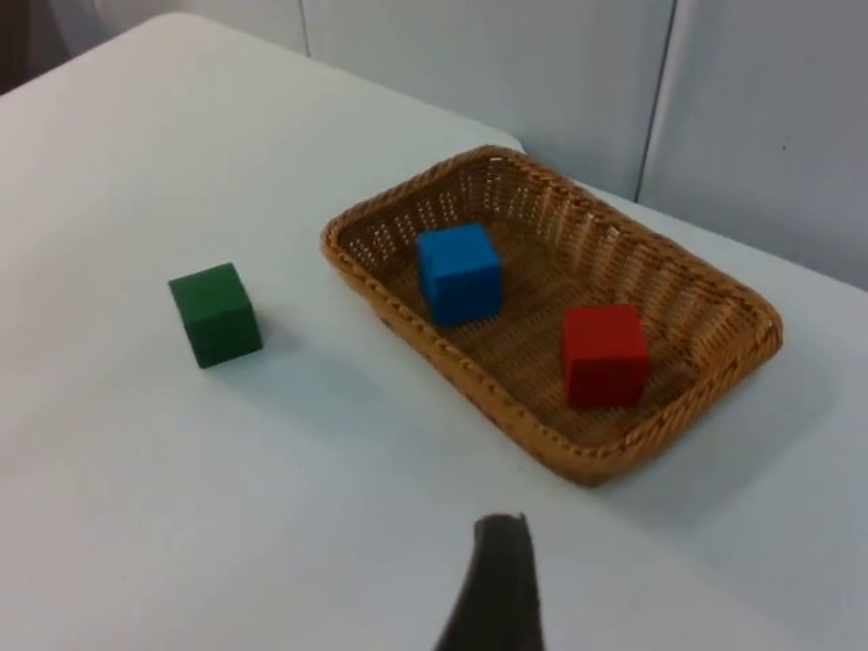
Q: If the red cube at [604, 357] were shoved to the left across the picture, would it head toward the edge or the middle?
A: The middle
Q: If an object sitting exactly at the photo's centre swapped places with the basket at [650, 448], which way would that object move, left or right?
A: Right
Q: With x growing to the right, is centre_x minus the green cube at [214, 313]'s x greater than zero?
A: Yes
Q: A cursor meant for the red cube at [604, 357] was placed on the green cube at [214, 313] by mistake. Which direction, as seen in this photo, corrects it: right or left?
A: Right
